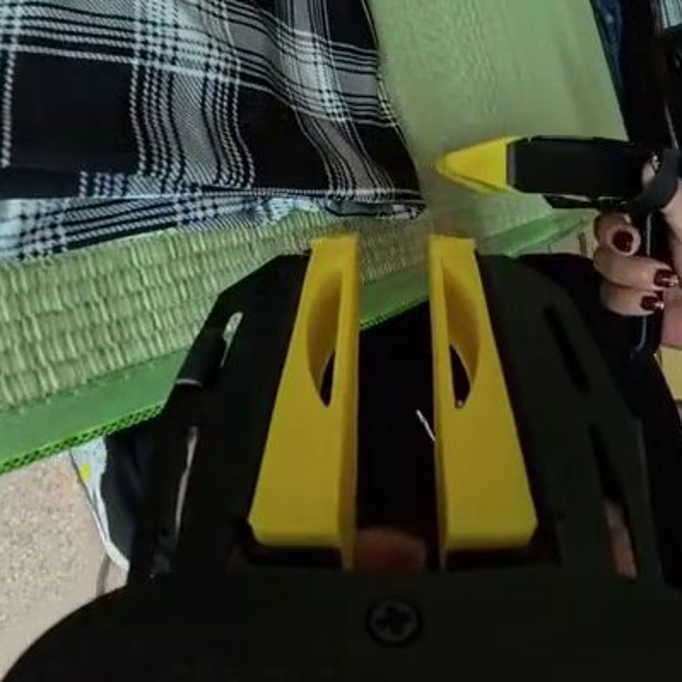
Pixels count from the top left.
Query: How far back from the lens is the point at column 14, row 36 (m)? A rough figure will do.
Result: 0.10 meters
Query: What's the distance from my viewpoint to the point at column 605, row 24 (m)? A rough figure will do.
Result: 0.66 meters
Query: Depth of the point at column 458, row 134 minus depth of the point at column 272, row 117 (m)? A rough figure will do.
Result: 0.12 meters
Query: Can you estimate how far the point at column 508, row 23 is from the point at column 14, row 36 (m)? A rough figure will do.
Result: 0.43 meters
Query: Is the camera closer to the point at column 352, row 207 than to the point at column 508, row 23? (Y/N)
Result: Y
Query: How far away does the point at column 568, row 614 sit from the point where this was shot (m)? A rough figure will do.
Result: 0.05 meters
